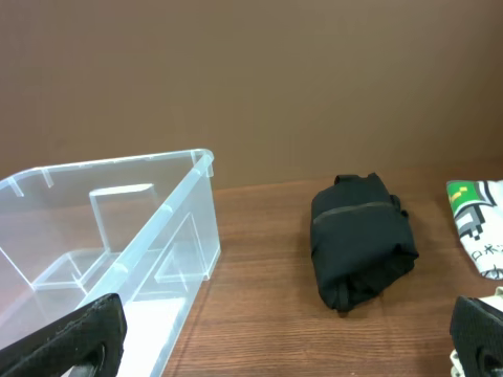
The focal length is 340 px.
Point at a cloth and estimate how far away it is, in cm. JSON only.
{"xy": [364, 249], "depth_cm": 32.0}
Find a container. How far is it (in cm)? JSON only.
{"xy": [101, 226], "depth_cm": 46.6}
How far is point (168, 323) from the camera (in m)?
0.35
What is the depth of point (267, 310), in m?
0.35
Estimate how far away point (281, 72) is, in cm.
54.9
